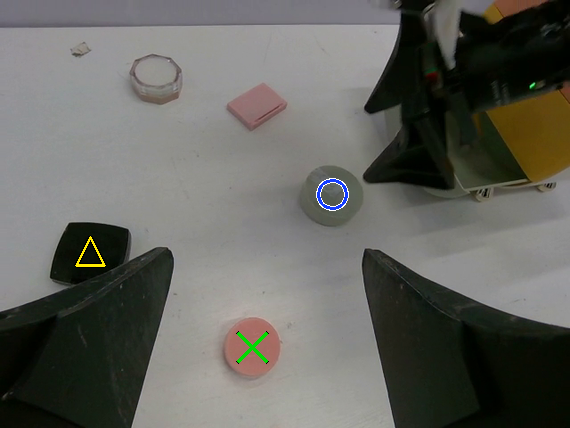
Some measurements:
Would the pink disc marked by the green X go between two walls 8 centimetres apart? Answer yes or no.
yes
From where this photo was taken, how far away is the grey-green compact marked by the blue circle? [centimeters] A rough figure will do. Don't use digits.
forty-three centimetres
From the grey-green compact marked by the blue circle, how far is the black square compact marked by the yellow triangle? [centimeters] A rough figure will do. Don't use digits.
twenty-eight centimetres
